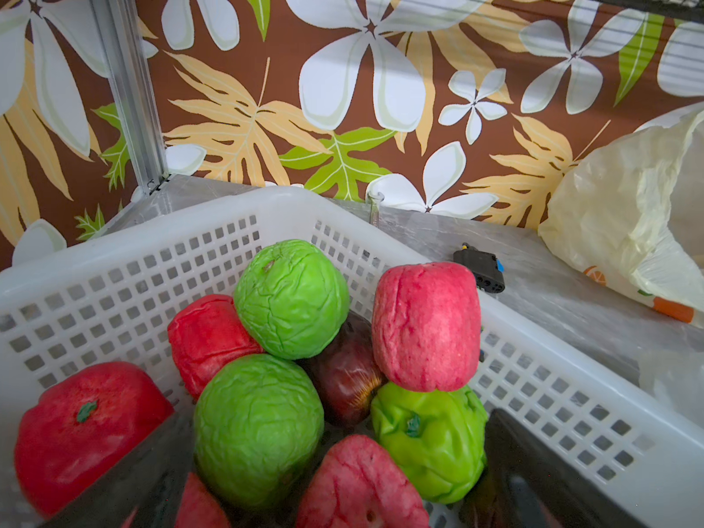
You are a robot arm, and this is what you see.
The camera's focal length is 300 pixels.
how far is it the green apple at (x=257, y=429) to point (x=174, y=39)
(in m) ~0.474 m
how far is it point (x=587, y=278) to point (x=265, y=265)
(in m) ~0.475 m
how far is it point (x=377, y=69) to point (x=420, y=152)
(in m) ~0.132 m
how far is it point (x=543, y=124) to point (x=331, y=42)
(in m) ~0.332 m
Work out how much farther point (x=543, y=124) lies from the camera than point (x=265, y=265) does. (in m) ~0.291 m
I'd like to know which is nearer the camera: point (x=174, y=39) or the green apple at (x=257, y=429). the green apple at (x=257, y=429)
